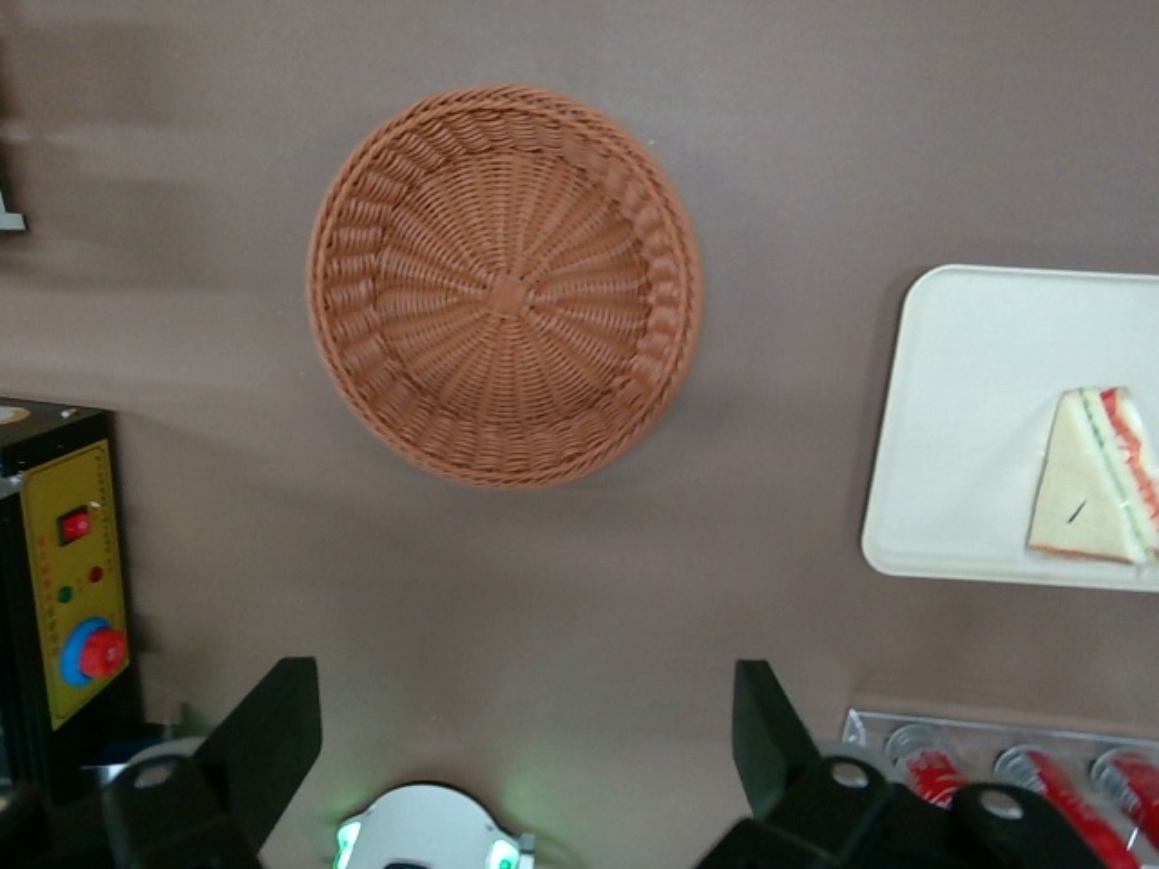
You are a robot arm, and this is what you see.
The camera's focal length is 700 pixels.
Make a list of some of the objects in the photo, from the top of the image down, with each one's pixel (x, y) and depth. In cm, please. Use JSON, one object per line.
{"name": "brown wicker basket", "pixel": [504, 285], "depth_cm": 55.3}
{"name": "white rectangular tray", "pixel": [984, 357], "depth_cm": 56.5}
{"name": "sandwich", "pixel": [1098, 491], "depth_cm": 53.8}
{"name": "black yellow control box", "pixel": [69, 690], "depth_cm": 59.1}
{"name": "clear plastic container", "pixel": [973, 746], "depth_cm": 66.6}
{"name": "red soda can", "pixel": [922, 754], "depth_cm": 63.4}

